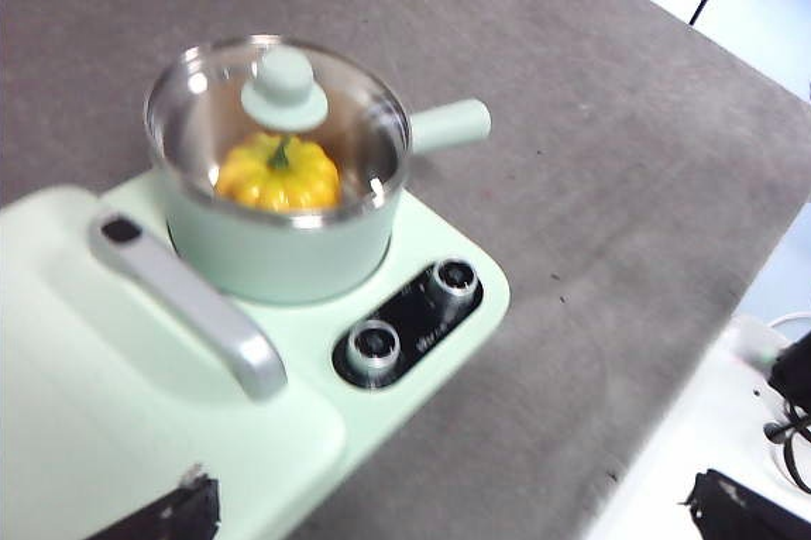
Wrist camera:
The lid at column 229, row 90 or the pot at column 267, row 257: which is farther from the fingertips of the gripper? the lid
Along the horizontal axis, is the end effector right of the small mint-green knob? yes
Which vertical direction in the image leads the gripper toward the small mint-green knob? up
